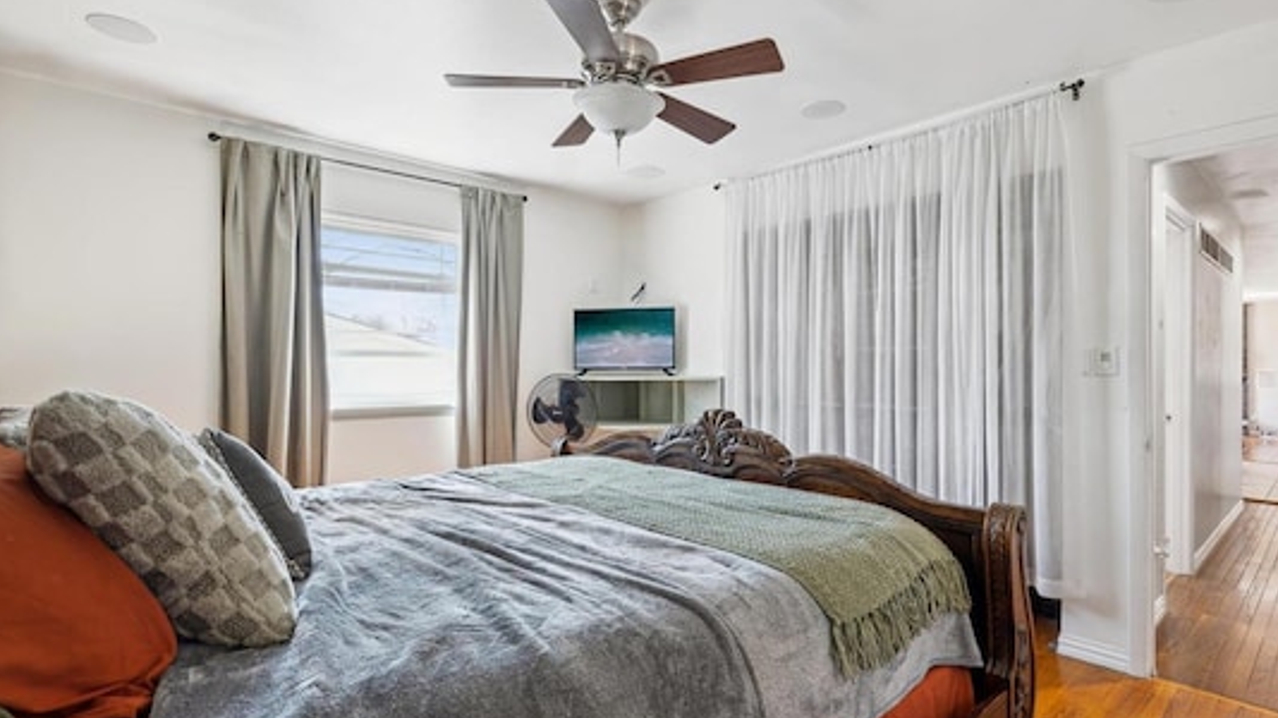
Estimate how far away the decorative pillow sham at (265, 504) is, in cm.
135.3
